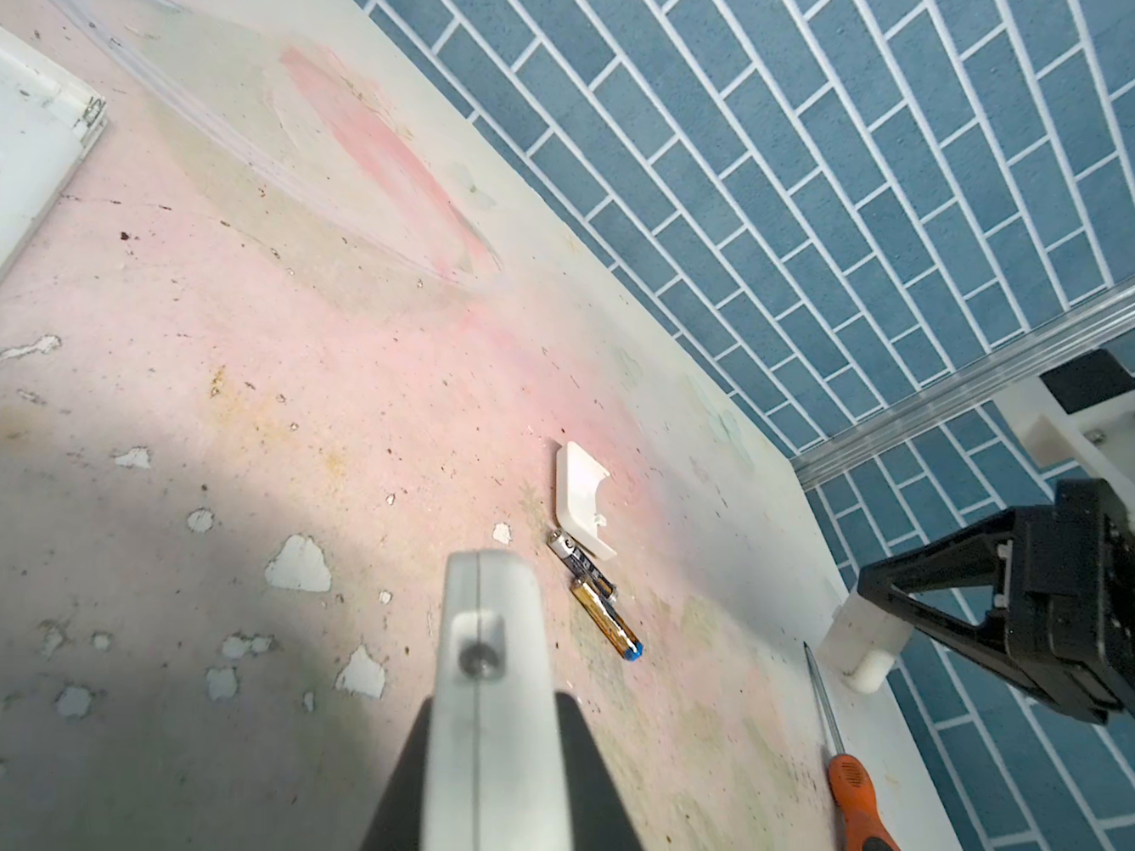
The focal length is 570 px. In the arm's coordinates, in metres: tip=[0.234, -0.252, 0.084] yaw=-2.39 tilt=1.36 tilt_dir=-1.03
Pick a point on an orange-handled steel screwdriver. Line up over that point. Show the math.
Orange-handled steel screwdriver: at (847, 775)
Going straight down, the gripper lands at: (242, 814)
Gap right in the image ≈ 0.372 m
Gap up in the image ≈ 0.067 m
Image right, in the arm's axes = (cos(yaw), sin(yaw)) = (cos(-2.39), sin(-2.39)) = (-0.731, -0.683)
Image up, in the arm's axes = (-sin(yaw), cos(yaw)) = (0.683, -0.731)
Move = gap right × image right + gap up × image up = 0.372 × (-0.731, -0.683) + 0.067 × (0.683, -0.731) = (-0.226, -0.303) m
New position = tip + move = (0.234, -0.252) + (-0.226, -0.303) = (0.008, -0.555) m
Distance to move = √((-0.226)² + (-0.303)²) = 0.378 m
Lined up before the move (within 0.02 m)? 0.378 ≥ 0.02, so no
